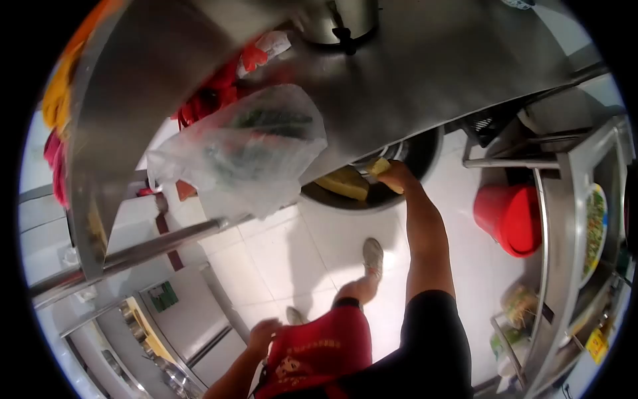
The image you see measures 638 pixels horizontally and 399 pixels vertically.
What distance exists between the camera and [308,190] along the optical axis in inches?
34.60

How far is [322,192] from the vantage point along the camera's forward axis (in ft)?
2.795

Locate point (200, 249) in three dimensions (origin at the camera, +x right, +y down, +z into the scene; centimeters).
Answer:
(-109.5, 32.8, 145.3)

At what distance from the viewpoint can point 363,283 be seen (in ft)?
2.401

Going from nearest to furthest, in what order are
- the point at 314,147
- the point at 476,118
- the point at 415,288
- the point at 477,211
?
the point at 415,288 → the point at 314,147 → the point at 476,118 → the point at 477,211

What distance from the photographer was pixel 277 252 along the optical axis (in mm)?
1252

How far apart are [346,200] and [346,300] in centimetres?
39.0

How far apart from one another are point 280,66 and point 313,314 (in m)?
1.382

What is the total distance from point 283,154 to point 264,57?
0.271 meters

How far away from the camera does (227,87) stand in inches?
17.00

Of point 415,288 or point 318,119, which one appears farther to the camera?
point 318,119

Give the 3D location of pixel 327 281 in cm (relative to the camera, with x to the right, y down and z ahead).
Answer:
(-2.0, 44.3, 122.0)

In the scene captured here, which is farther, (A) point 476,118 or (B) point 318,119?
(A) point 476,118

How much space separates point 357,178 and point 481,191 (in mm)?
673

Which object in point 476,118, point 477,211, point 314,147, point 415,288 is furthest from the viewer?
point 477,211

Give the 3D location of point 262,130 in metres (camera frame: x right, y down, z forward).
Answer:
(-0.124, -0.145, 0.336)

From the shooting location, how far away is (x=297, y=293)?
1287mm

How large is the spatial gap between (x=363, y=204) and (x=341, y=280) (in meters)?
0.614

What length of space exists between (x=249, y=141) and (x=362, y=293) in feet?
1.974

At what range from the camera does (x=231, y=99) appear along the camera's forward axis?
0.429 m

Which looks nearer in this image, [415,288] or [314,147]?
[415,288]

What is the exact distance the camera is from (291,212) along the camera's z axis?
1163 mm

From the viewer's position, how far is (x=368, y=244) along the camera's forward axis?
1.073m
